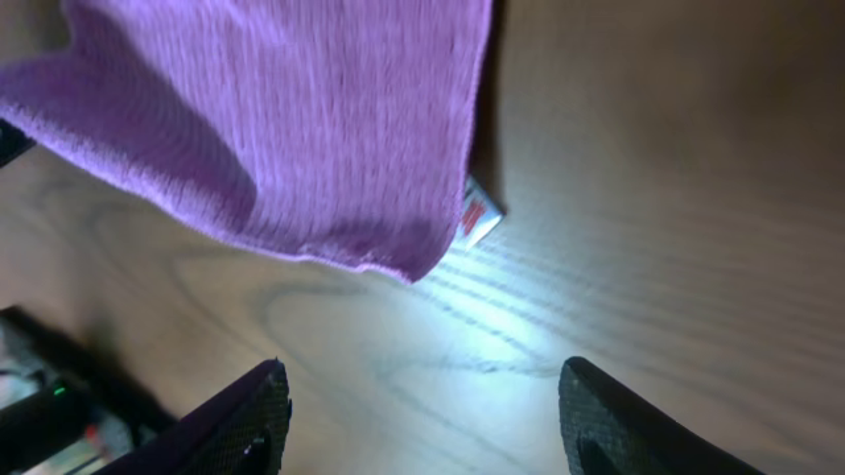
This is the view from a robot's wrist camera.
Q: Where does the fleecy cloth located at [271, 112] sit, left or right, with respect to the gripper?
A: left
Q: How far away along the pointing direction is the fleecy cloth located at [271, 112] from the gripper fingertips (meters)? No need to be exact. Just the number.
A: 0.15
